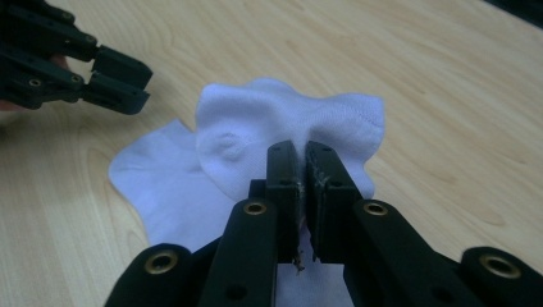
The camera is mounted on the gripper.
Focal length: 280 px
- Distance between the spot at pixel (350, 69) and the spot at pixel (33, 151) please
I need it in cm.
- 30.1 cm
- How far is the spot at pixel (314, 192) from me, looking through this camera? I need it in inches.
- 3.2 in
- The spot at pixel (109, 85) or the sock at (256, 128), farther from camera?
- The spot at pixel (109, 85)
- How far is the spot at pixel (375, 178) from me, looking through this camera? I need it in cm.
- 22.3 cm
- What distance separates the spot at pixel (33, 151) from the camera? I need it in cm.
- 23.5 cm
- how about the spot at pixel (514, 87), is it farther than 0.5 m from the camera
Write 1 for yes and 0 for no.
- 0
